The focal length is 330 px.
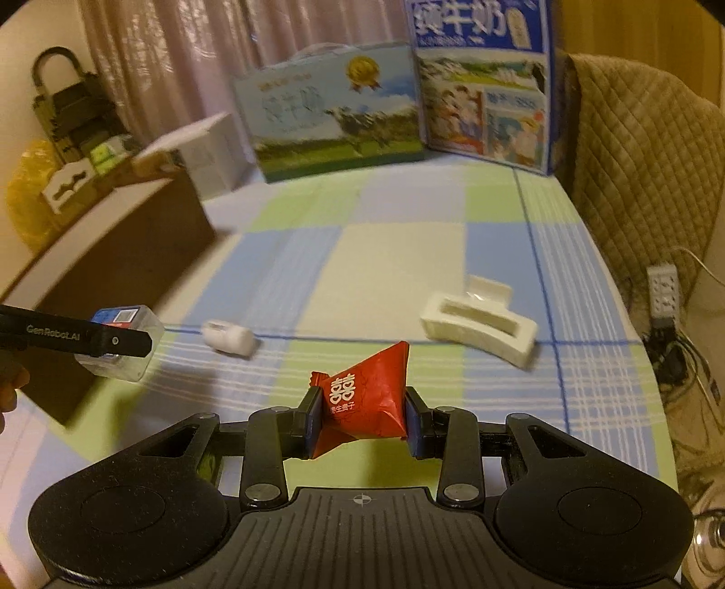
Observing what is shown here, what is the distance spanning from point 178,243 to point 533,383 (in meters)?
0.43

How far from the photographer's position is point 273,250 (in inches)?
15.67

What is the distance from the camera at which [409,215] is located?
1.304ft

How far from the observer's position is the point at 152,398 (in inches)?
10.72

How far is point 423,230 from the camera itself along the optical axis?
1.217 feet

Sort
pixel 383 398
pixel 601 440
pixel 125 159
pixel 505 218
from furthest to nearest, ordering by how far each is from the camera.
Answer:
pixel 125 159
pixel 505 218
pixel 601 440
pixel 383 398

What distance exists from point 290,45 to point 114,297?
1322 mm

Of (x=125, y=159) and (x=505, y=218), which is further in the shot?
(x=125, y=159)

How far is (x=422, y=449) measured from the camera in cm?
9.0

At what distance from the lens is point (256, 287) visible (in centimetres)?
35.6

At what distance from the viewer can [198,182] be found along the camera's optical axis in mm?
541

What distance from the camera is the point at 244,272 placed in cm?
37.9

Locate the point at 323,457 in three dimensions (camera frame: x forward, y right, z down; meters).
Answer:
(0.214, -0.025, 0.100)

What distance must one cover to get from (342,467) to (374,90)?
478 mm

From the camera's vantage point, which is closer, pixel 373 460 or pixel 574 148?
pixel 373 460

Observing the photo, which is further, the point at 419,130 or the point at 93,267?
the point at 419,130

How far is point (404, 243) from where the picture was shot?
36.0 cm

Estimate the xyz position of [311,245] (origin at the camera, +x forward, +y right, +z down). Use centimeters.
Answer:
(39.0, -5.8, -7.6)

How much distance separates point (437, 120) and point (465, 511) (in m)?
0.56

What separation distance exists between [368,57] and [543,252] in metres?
0.35

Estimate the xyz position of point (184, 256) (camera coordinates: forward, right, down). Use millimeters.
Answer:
(408, -238, -73)

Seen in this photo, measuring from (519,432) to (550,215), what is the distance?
0.37m

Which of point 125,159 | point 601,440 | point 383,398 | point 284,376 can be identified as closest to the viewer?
point 383,398
